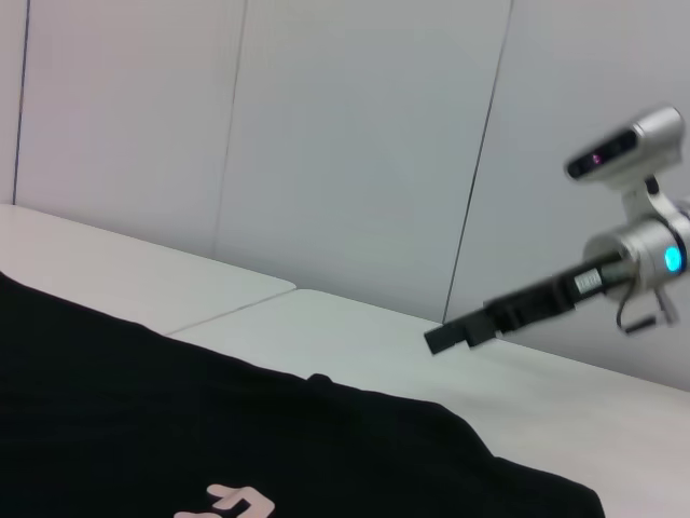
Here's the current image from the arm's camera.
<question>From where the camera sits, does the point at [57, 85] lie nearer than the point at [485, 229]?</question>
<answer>no</answer>
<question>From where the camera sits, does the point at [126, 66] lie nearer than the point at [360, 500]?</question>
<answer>no</answer>
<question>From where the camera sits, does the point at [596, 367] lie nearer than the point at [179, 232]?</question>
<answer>yes</answer>
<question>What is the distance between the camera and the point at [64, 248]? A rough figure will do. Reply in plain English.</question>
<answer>Somewhere near 88 centimetres.</answer>
